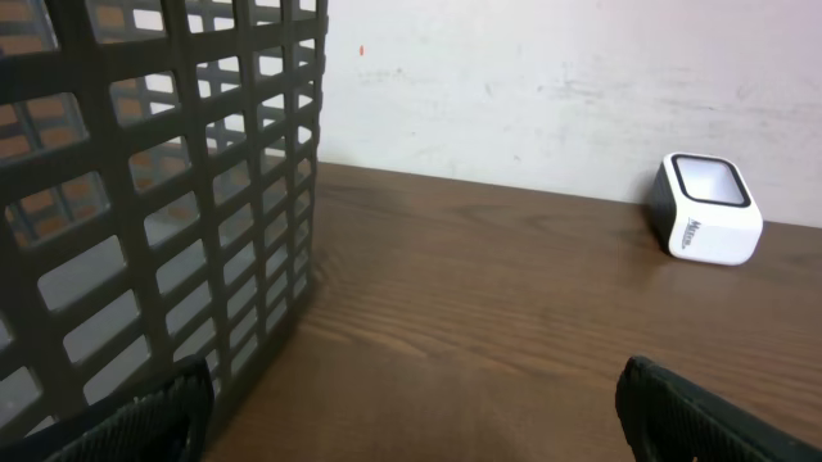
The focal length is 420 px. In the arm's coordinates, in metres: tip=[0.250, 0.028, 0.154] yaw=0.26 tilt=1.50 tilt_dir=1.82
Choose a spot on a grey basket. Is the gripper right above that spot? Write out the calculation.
Grey basket: pixel (209, 117)
Spot straight below the gripper: below the picture
Offset right in the picture ≈ -0.079 m
Offset up in the picture ≈ 0.093 m
Picture right, in the arm's axes = (cos(yaw), sin(yaw)) = (cos(0.26), sin(0.26)) = (0.966, 0.257)
Picture up, in the arm's axes = (-sin(yaw), cos(yaw)) = (-0.257, 0.966)
Move = offset right × picture right + offset up × picture up = -0.079 × (0.966, 0.257) + 0.093 × (-0.257, 0.966) = (-0.100, 0.070) m
Goal = tip + move = (0.250, 0.028) + (-0.100, 0.070) = (0.150, 0.098) m
Distance to move = √((-0.100)² + 0.070²) = 0.122 m
Lined up (within 0.02 m)? 0.122 ≥ 0.02, so no
